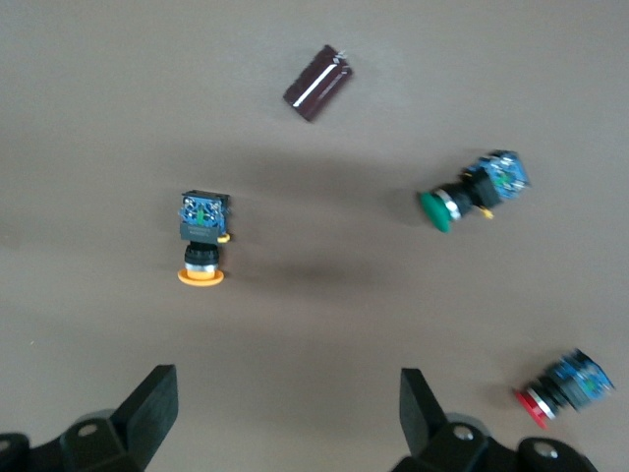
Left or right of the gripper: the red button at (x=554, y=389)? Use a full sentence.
Measured against the claw, the red button at (x=554, y=389) lies right.
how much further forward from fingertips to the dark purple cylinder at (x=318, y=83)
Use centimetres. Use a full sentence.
To be level with the dark purple cylinder at (x=318, y=83), the gripper must still advance 13.7 centimetres.
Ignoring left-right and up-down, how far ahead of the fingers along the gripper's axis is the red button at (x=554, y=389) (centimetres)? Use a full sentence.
The axial distance from the jaws to the red button at (x=554, y=389) is 18.5 centimetres.
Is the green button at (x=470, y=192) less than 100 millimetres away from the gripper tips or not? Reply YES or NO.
NO.
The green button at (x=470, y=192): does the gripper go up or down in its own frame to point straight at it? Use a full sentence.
In gripper coordinates, the vertical direction toward the green button at (x=470, y=192) is up.
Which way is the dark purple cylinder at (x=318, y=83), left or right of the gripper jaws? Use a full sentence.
The dark purple cylinder at (x=318, y=83) lies to the gripper's right.
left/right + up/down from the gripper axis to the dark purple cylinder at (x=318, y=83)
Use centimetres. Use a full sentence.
To line the gripper up with the dark purple cylinder at (x=318, y=83) in its own frame, it should move 1.4 centimetres right and 16.0 centimetres up.
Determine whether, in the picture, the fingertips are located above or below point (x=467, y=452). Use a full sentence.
In the picture, the fingertips are above point (x=467, y=452).
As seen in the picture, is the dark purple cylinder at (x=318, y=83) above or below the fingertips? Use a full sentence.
In the picture, the dark purple cylinder at (x=318, y=83) is above the fingertips.
